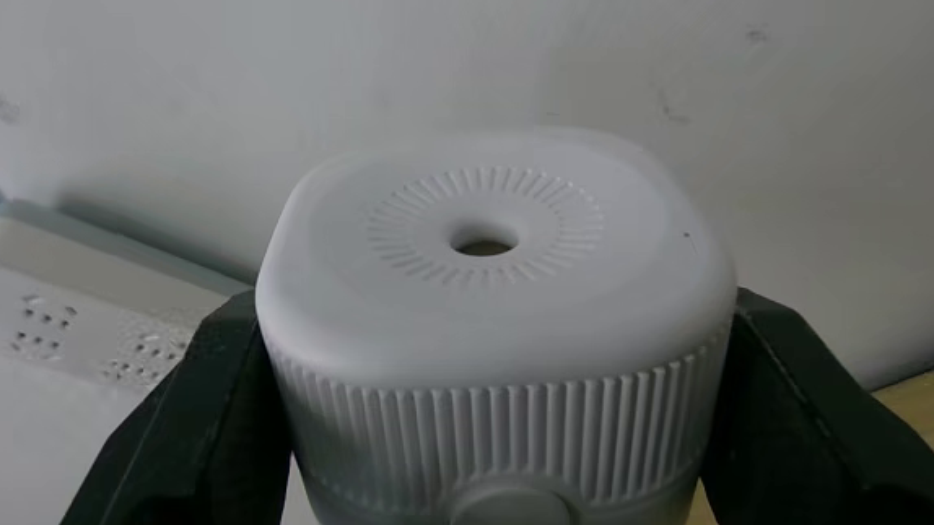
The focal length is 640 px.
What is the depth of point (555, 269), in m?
0.072
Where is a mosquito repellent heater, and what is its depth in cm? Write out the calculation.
Position in the image: (497, 311)
Opposite edges: (278, 380), (724, 349)
Span in pixels = sqrt((724 - 278)^2 + (380 - 349)^2) = 447 px
True span ≈ 4.9 cm
Distance = focal length * true span / span in pixels = 640 * 4.9 / 447 = 7.0 cm
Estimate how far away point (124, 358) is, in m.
0.256
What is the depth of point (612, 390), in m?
0.063
